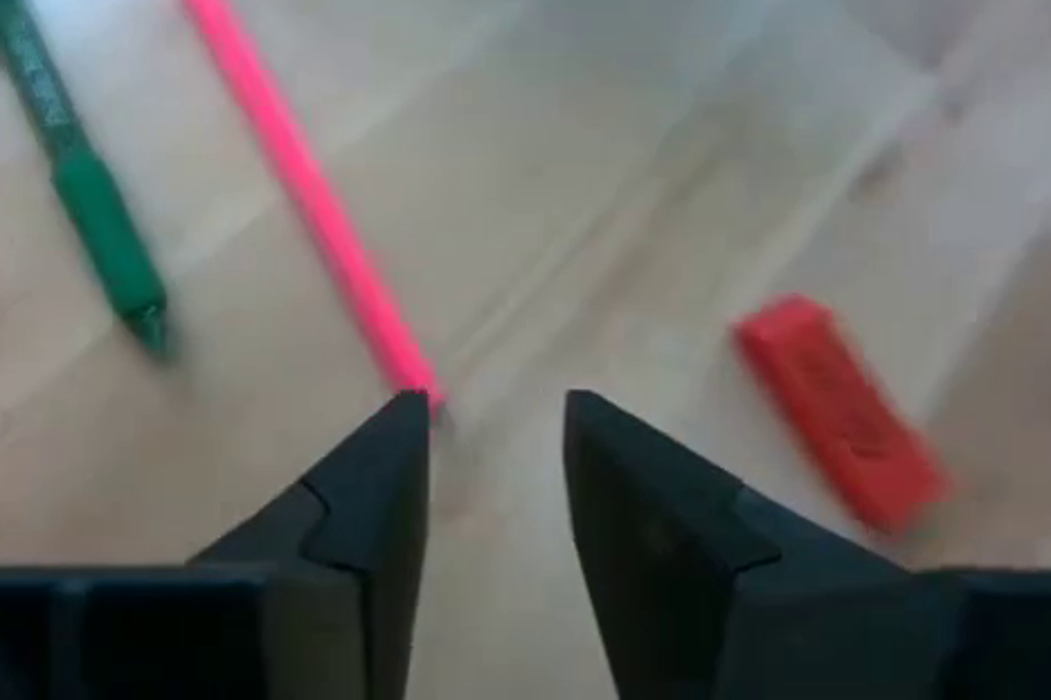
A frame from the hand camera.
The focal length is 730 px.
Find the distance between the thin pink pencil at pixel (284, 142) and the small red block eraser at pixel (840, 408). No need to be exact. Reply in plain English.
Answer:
Looks like 0.14 m.
